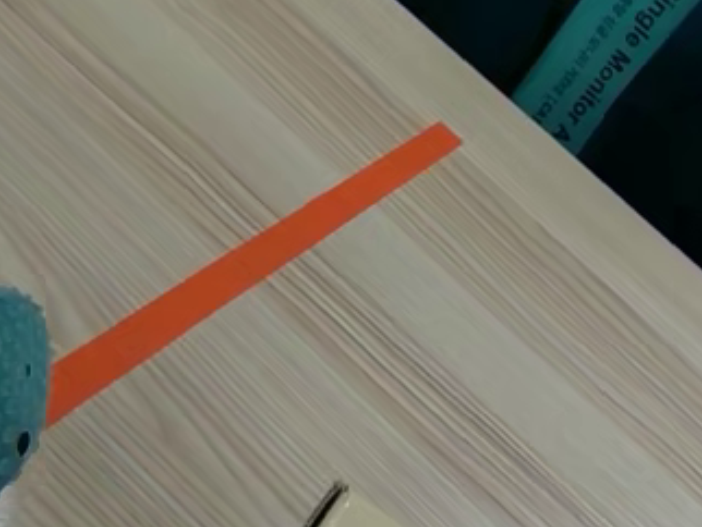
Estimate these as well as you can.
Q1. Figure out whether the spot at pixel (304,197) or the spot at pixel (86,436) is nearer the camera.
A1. The spot at pixel (86,436) is closest.

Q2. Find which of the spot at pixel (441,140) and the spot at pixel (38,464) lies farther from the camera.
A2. The spot at pixel (441,140), by depth.

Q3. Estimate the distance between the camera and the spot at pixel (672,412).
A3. The depth is 0.432 meters.

